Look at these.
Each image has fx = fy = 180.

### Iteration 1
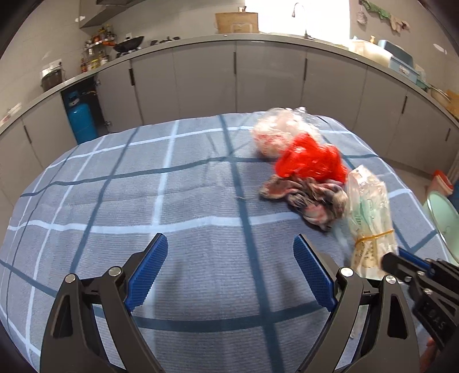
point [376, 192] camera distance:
123 millimetres
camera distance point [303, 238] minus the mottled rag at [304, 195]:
-86 millimetres
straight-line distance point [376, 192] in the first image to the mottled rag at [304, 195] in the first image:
83 millimetres

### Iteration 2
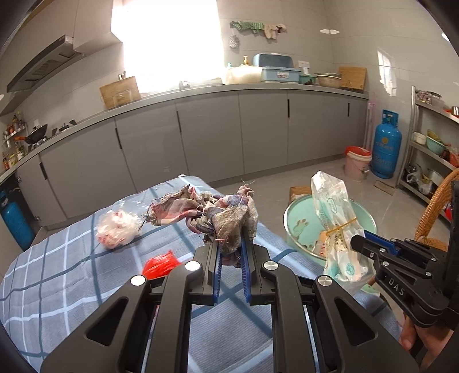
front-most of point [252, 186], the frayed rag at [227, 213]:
the frayed rag at [227, 213]
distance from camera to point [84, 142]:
885 millimetres
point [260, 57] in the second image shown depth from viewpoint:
1266 millimetres
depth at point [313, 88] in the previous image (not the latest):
883 millimetres
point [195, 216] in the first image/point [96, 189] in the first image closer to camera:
point [195, 216] in the first image
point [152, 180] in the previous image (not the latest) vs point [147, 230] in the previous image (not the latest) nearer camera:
point [147, 230] in the previous image (not the latest)
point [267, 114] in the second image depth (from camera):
1208 millimetres
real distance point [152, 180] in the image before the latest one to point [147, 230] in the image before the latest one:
84 millimetres
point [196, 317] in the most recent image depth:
194 millimetres
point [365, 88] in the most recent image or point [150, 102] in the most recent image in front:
point [150, 102] in the most recent image
